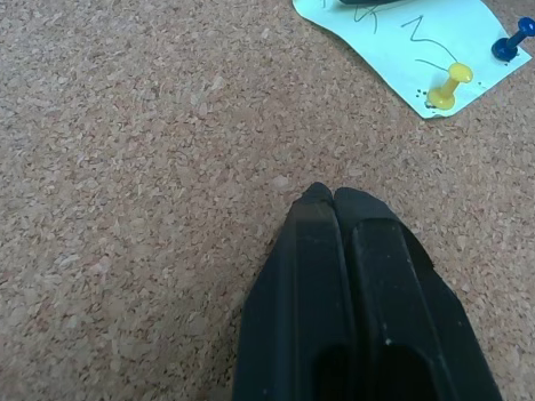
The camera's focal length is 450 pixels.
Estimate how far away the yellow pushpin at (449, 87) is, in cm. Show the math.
True size ≈ 1.4 cm
Opposite edges: (435, 105), (468, 66)
Size in the image = √((468 - 435)² + (105 - 66)²) = 51 px
Depth = focal length × true size / size in the image = 450 × 1.4 / 51 = 12.4 cm
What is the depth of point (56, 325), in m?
0.086
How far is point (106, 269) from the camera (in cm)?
9.3
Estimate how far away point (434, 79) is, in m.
0.134
